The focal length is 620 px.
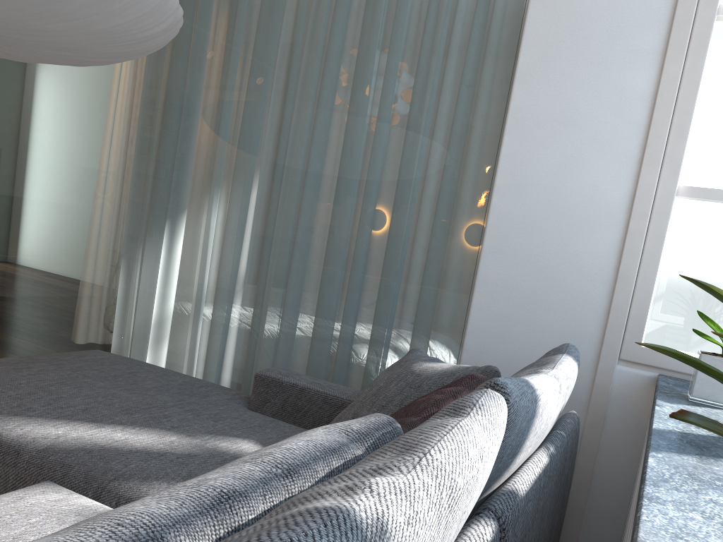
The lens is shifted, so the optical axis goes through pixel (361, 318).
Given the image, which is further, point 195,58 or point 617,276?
point 195,58

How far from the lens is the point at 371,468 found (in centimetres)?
63

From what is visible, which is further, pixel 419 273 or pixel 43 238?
pixel 43 238

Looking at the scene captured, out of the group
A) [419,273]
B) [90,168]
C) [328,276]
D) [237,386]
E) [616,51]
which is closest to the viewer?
[616,51]

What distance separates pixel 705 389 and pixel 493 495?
74cm

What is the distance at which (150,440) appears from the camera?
167 centimetres

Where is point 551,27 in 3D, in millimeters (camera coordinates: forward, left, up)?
(2039, -619, 948)

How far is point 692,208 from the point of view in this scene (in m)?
25.9

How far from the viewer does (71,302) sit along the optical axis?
309cm

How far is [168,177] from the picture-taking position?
9.13 feet

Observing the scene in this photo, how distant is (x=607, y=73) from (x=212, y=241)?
1647mm

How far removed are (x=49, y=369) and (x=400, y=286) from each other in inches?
50.0

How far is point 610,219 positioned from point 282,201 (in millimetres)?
1246

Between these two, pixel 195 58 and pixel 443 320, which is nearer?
pixel 443 320

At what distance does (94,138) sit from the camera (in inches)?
117

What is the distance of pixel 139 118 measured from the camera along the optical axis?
9.35 feet

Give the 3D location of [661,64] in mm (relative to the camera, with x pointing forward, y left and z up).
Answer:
(1899, -914, 771)

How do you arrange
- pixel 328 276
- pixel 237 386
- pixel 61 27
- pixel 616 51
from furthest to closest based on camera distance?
pixel 237 386, pixel 328 276, pixel 616 51, pixel 61 27

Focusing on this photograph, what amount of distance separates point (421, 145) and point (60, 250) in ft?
6.37

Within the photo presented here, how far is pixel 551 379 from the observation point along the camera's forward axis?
50.4 inches

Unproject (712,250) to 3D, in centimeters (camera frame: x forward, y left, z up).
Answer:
(2585, -1451, 281)

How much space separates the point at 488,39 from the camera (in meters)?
2.13

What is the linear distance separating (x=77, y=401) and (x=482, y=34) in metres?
1.78
